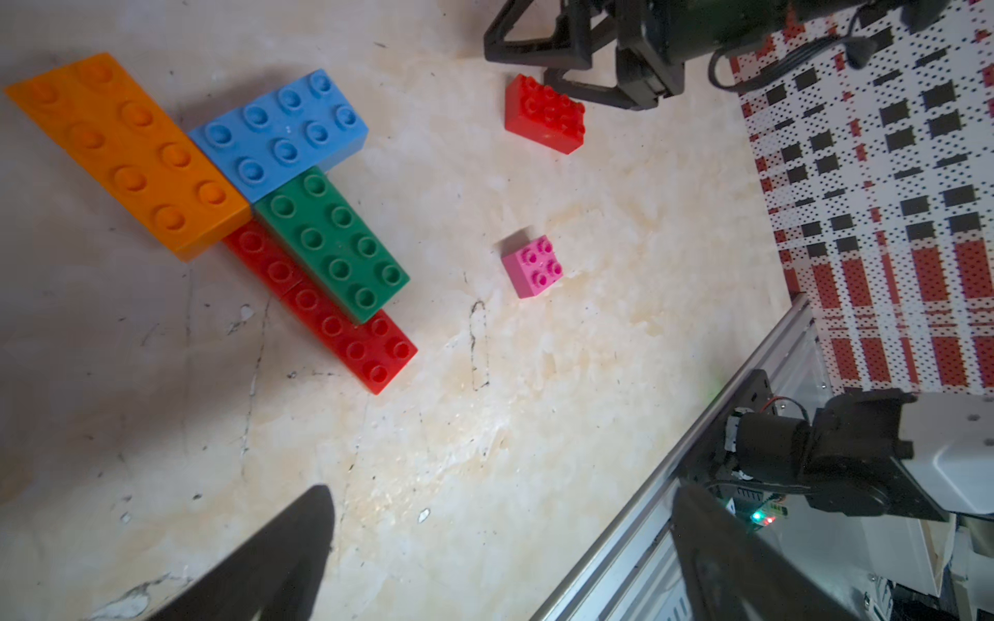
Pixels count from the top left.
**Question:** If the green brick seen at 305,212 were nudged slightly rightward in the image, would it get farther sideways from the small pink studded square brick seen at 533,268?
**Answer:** No.

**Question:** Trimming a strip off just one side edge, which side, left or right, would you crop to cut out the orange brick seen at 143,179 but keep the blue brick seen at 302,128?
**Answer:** Left.

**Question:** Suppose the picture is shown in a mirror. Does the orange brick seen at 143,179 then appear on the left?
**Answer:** No.

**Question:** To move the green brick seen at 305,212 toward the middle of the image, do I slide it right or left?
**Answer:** Right.

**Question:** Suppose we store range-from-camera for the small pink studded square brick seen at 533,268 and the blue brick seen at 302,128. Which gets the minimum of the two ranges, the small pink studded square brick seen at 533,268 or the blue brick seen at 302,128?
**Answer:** The blue brick.

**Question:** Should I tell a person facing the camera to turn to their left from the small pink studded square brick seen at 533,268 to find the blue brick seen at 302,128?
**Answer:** No.

